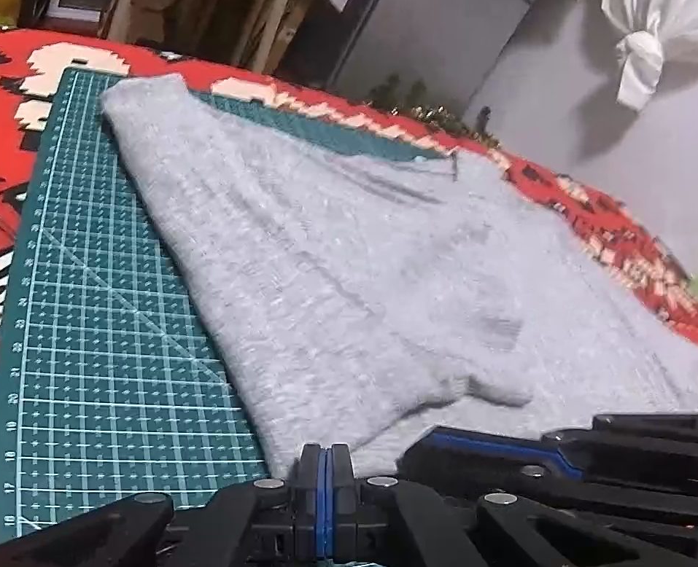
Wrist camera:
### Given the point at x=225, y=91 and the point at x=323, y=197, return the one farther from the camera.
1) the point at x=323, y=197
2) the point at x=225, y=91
2)

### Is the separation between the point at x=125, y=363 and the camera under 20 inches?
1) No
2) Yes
2)

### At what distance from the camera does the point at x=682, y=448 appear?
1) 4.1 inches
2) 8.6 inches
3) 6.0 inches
3)

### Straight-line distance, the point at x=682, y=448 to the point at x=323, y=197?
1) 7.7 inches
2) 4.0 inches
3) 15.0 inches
1)

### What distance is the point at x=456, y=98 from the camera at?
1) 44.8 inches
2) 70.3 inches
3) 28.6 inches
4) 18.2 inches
2)

